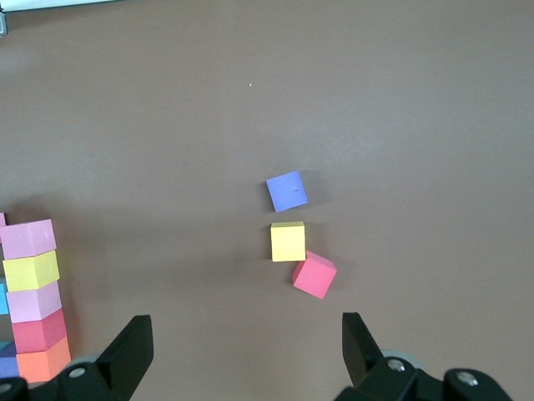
In image pixel coordinates, with x growing rightward, does the purple block at (30, 305) have a larger x value than the pink block at (314, 275)?
[A] yes
[B] no
Answer: B
If the photo is rotated 180 degrees, on which side of the yellow block at (288, 238) does the purple block at (30, 305) appear, right or left?
[A] right
[B] left
Answer: A
